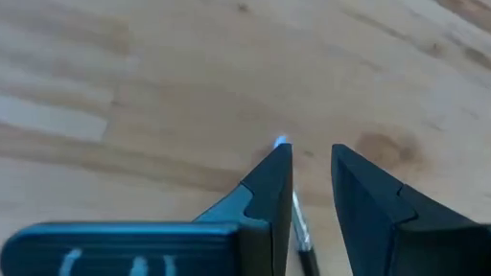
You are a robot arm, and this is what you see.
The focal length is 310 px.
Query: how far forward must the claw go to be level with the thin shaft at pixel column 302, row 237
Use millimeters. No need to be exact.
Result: 18
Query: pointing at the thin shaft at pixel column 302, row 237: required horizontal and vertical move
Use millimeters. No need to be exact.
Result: left by 3, then down by 51
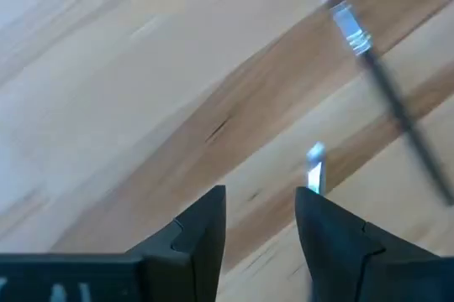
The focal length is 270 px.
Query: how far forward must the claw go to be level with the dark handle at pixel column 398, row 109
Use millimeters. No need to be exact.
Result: 54
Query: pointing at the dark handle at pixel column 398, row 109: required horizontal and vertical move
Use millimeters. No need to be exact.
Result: right by 78, then up by 27
